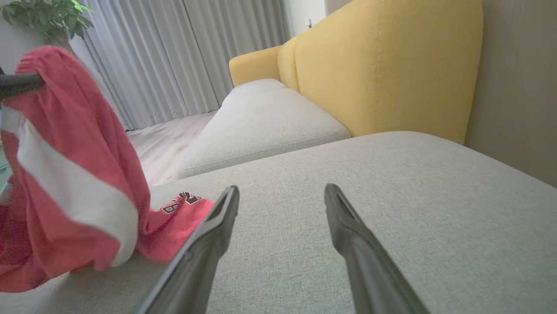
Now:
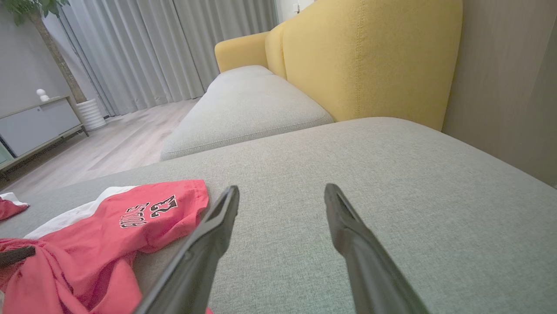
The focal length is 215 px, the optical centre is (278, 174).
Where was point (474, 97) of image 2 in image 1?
[499, 108]
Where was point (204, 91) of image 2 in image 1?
[219, 105]
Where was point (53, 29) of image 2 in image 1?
[78, 49]
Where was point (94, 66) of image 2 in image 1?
[115, 83]
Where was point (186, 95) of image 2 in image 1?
[201, 109]
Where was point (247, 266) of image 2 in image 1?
[270, 301]
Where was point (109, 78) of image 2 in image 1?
[129, 94]
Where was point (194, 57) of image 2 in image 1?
[209, 73]
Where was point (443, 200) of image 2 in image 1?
[479, 228]
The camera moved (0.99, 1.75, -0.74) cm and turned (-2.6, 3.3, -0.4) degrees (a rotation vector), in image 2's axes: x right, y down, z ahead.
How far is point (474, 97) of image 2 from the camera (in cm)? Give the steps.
In image 1: (499, 108)
Lens distortion: too large to triangulate
Depth by eye ≈ 54.8 cm
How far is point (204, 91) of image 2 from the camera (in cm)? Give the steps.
In image 1: (219, 105)
Lens distortion: small
Without the rotation = (219, 105) rotated by (2.6, -3.3, 0.4) degrees = (205, 92)
Disparity in x = 205 - 204 = 1 px, too small to triangulate
Depth by eye ≈ 353.8 cm
